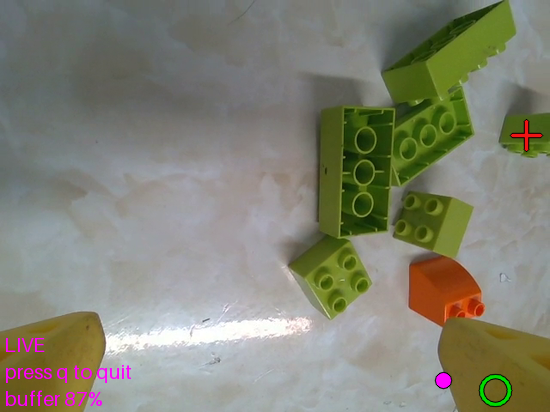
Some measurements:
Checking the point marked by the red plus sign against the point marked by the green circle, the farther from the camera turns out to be the point marked by the red plus sign.
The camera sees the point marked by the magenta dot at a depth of 25.5 cm.
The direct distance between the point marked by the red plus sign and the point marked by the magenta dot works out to 18.7 cm.
